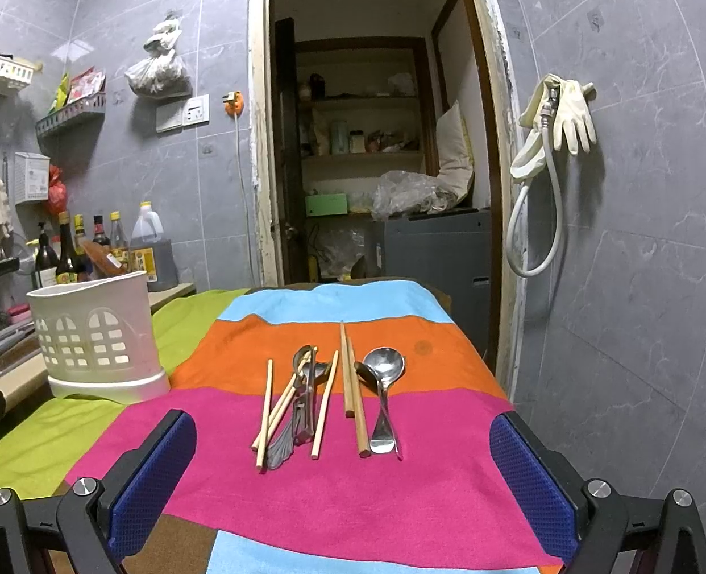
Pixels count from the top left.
camera-nearest of the colour-block patchwork cloth at (344, 500) and the spot at (534, 108): the colour-block patchwork cloth at (344, 500)
distance from camera to the spot at (197, 156): 87.3 centimetres
excess range of the spot at (549, 83) relative to the spot at (414, 399): 39.5 centimetres
estimated depth of the spot at (160, 191): 88.7 centimetres
spatial distance the spot at (160, 191) to the colour-block patchwork cloth at (344, 500): 99.0 centimetres
the spot at (257, 78) depth from viewpoint: 84.4 centimetres
the spot at (436, 281) distance from viewpoint: 134.6 centimetres
